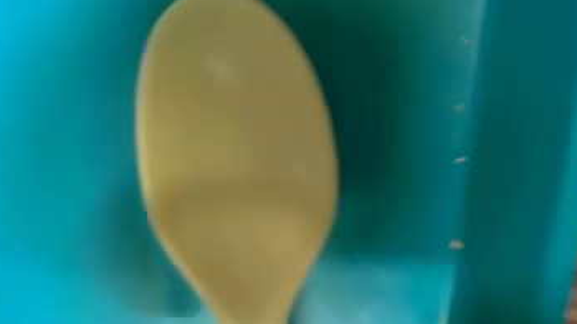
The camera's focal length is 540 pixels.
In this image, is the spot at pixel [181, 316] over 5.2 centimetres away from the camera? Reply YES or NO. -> YES
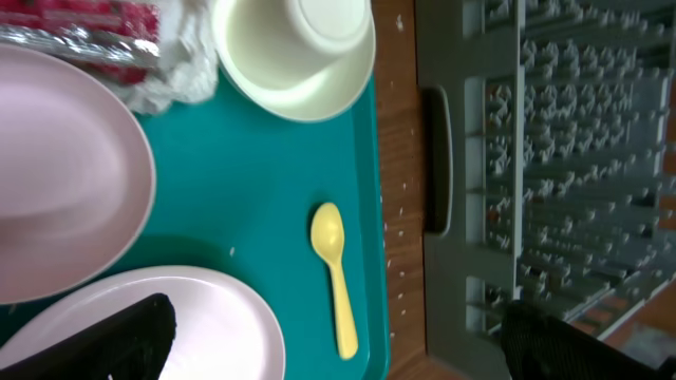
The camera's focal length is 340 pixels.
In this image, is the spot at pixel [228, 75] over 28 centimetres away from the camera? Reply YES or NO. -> NO
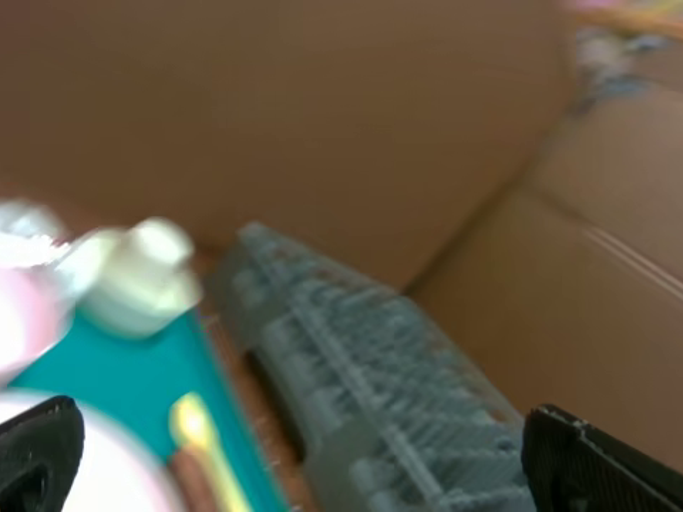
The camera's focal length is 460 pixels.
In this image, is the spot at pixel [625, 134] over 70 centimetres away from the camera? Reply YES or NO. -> YES
